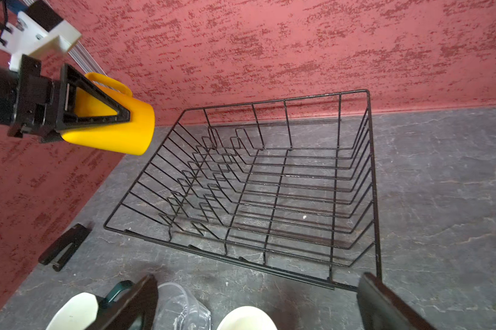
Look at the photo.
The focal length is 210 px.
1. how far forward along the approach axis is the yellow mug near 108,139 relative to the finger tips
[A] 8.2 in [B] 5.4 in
[A] 8.2 in
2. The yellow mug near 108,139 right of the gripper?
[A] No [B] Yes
[A] No
